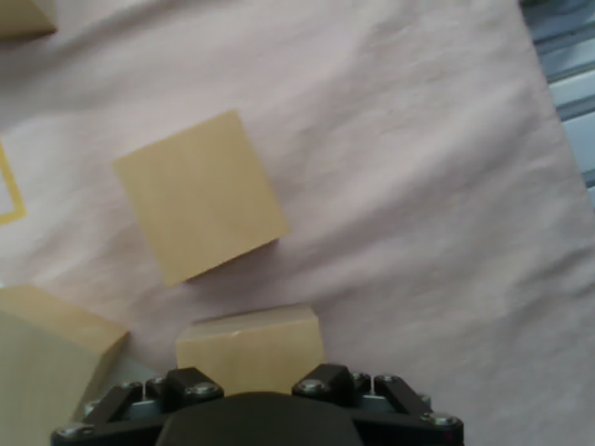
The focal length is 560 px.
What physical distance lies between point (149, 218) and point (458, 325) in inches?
6.97

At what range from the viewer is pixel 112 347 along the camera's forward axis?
25.4 cm

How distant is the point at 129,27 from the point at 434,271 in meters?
0.211

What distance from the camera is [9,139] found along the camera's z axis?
0.940 ft

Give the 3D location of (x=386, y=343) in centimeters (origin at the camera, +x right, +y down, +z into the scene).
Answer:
(4.8, 6.5, 30.6)

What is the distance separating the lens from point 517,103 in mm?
318

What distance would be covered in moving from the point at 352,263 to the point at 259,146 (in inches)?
3.18

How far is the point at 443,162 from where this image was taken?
0.313 m

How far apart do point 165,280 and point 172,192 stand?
0.124 feet

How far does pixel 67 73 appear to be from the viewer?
0.955 feet

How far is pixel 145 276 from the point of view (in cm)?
29.2

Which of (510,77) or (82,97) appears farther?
(510,77)

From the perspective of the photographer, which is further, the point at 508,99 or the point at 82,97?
the point at 508,99

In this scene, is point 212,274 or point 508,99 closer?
point 212,274

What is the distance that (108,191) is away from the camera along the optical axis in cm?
29.1

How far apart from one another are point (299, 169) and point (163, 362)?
0.413 ft

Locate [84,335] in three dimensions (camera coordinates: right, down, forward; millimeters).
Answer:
(-95, 50, 246)

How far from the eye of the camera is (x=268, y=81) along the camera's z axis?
30.4 centimetres

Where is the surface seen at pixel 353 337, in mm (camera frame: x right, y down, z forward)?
(30, 62, 304)

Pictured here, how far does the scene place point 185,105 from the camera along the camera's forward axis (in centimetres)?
29.8

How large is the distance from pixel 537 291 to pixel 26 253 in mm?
275
